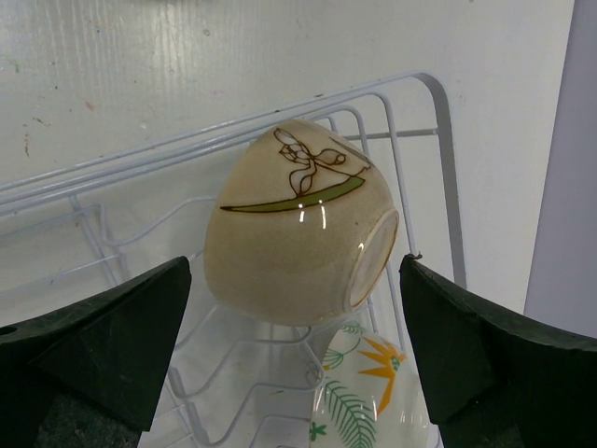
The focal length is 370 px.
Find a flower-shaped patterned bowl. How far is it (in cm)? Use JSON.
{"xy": [369, 401], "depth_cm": 22.4}
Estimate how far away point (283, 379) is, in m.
0.32
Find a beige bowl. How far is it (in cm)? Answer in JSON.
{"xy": [301, 237], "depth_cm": 15.9}
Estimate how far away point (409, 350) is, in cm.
37.5
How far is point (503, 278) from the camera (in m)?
0.42
